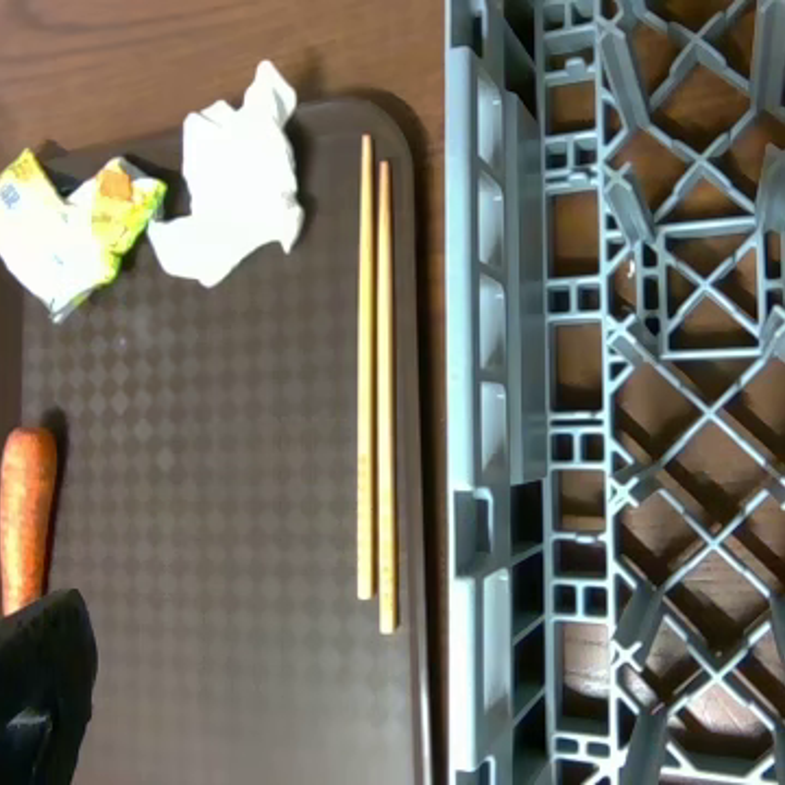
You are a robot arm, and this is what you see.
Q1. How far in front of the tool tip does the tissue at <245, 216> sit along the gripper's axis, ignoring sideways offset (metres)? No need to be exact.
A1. 0.31 m ahead.

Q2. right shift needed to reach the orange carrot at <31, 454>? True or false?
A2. False

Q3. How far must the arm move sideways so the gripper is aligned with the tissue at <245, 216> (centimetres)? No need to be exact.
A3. Maybe 12 cm left.

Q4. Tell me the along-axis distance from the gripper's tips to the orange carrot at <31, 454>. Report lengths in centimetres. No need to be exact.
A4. 29 cm or so.

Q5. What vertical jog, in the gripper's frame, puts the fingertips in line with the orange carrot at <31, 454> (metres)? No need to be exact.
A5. It's 0.14 m down.

